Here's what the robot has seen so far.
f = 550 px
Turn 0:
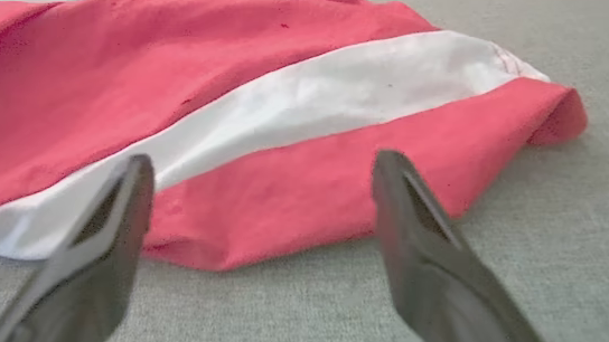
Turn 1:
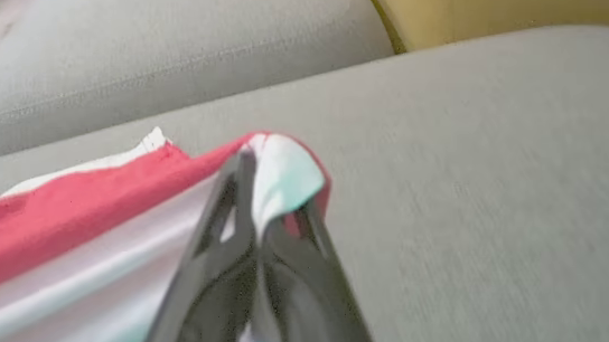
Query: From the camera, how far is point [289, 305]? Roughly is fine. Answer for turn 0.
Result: approximately 194 millimetres
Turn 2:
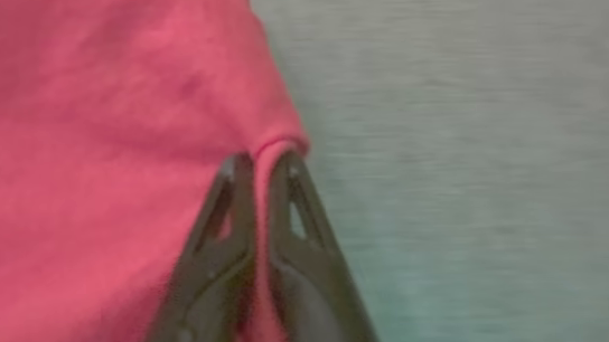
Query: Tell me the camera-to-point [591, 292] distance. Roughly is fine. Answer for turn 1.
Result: approximately 255 millimetres
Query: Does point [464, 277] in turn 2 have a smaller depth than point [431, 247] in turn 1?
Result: yes
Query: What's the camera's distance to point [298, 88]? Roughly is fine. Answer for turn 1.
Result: approximately 453 millimetres
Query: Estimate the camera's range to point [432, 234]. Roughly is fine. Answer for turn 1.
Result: approximately 293 millimetres
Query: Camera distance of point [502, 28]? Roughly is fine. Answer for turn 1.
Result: approximately 560 millimetres
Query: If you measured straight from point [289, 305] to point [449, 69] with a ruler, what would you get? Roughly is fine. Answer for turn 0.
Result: approximately 121 millimetres
